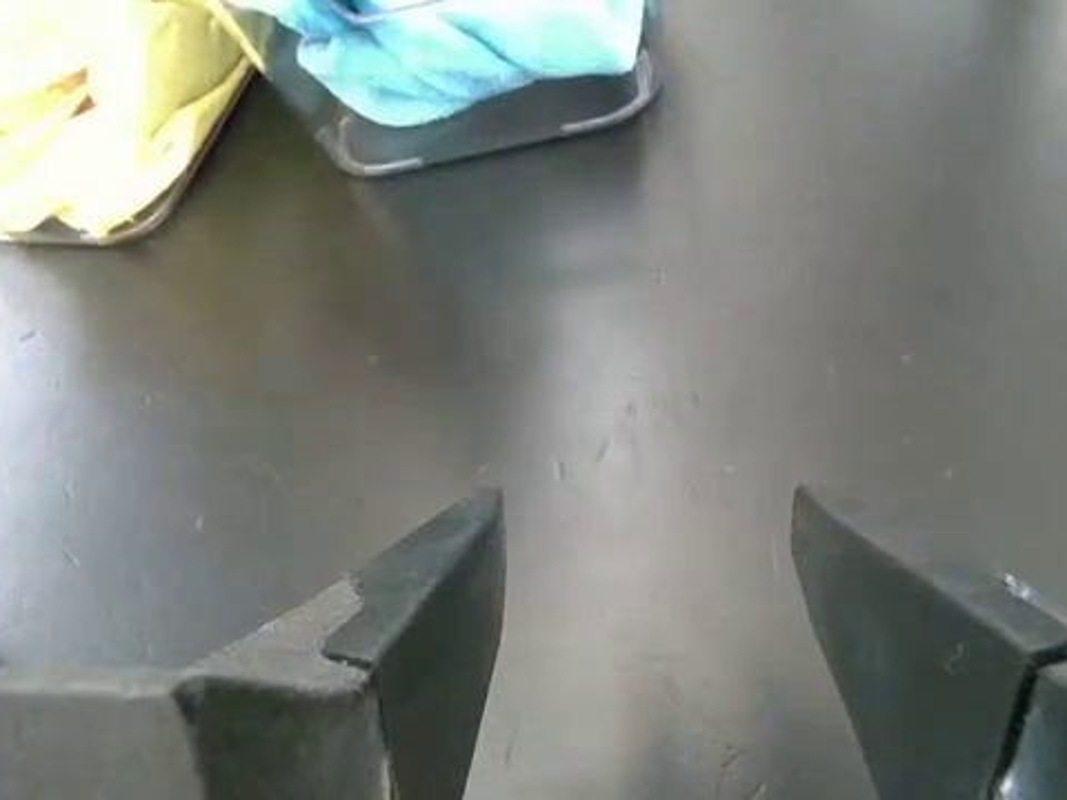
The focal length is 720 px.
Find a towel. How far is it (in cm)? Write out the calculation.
Pixel: (412, 65)
Endpoints: (298, 63), (634, 63)
Apparent span = 634 - 298 = 336 px
Real span: about 13.0 cm
Distance = focal length * real span / apparent span = 720 * 13.0 / 336 = 27.9 cm
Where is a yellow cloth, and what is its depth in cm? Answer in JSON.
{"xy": [52, 98], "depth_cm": 28.6}
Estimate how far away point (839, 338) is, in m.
0.23
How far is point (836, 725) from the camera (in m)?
0.17
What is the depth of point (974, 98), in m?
0.26
